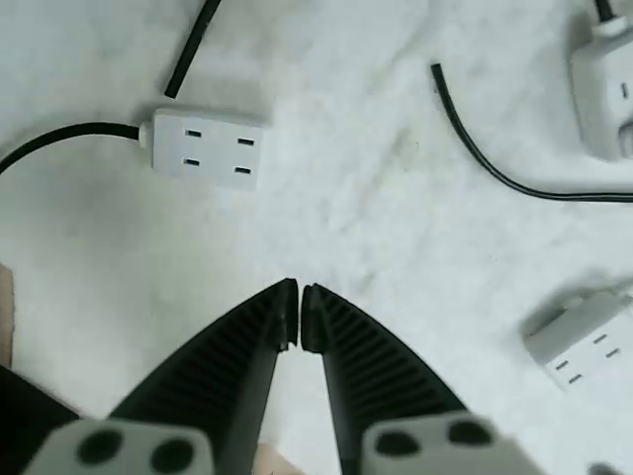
Q1. Compute the depth of the socket block at pixel (203, 148) in camera coordinates. Tell me briefly.
A1. Approximately 7.2 in.

Q2. Pixel (347, 353) — depth? Answer in a sentence.
A2. Pixel (347, 353) sits about 4.1 in away.

Q3. I'd like to know the distance between the socket block at pixel (203, 148) and pixel (330, 178). Tell me briefly.
A3. Just about 2.3 in.

Q4. What is the distance between the camera and pixel (381, 83)? Tell me briefly.
A4. Close to 7.7 in.

Q5. i need the depth for pixel (408, 275)
Tell me briefly.
A5. Maybe 9.0 in.

Q6. How far does pixel (477, 404) lie from the point of view of this shot? Tell me briefly.
A6. Approximately 10.1 in.

Q7. Compute the depth of pixel (245, 53) in camera coordinates. Answer in a sentence.
A7. Pixel (245, 53) sits about 7.5 in away.

